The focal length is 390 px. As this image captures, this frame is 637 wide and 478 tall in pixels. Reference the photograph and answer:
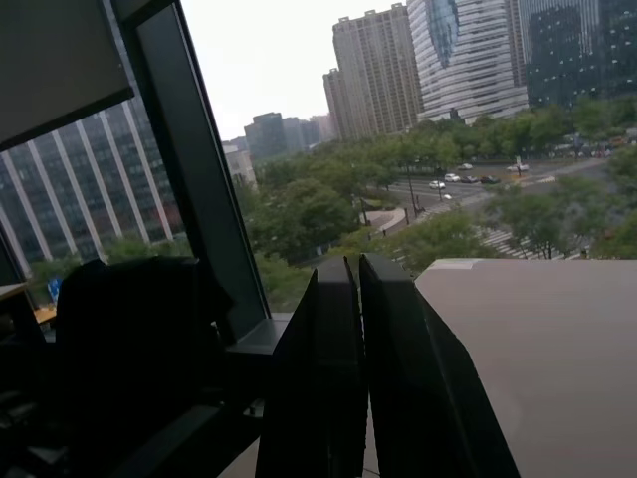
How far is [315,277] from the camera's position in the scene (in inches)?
3.38

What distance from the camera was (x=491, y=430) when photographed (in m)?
0.059

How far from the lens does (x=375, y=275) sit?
0.084 metres

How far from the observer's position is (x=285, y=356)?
0.068 metres

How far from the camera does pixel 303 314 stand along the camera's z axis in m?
0.075
